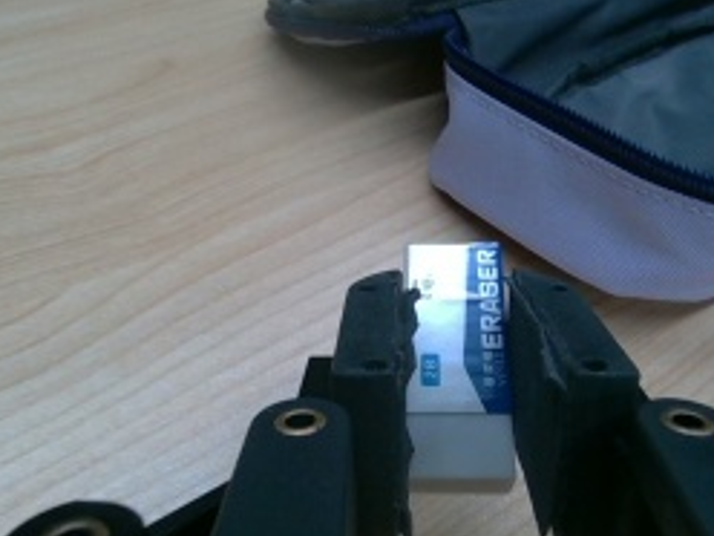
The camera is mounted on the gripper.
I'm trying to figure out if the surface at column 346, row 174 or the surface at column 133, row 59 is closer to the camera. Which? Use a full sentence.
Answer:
Between the surface at column 346, row 174 and the surface at column 133, row 59, the one that comes first in depth is the surface at column 346, row 174.
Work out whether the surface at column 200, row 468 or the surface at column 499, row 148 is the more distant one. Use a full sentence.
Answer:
Of the two, the surface at column 200, row 468 and the surface at column 499, row 148, the farther is the surface at column 499, row 148.
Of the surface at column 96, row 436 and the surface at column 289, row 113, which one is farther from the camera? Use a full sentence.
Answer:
Of the surface at column 289, row 113 and the surface at column 96, row 436, the more distant from the viewpoint is the surface at column 289, row 113.
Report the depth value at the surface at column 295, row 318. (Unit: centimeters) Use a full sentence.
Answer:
Seen from the camera, the surface at column 295, row 318 lies at a depth of 16.1 cm.
